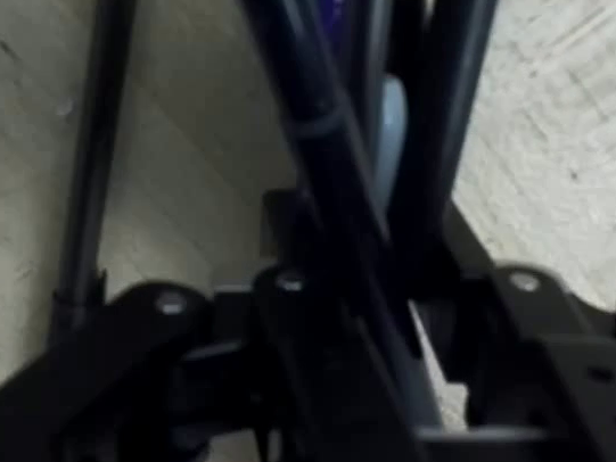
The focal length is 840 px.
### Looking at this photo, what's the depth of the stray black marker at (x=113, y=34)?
Roughly 0.149 m from the viewpoint.

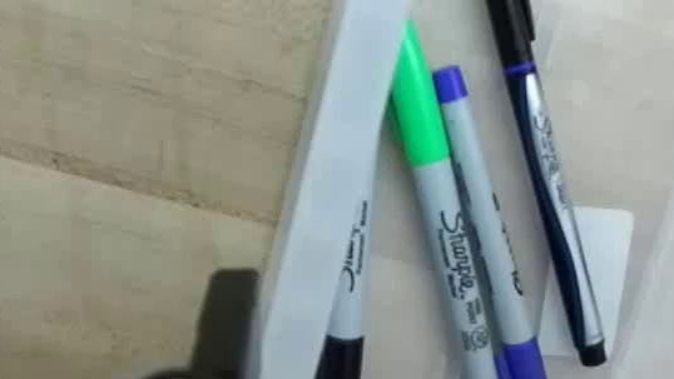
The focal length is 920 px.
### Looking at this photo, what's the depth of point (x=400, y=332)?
Roughly 0.300 m from the viewpoint.

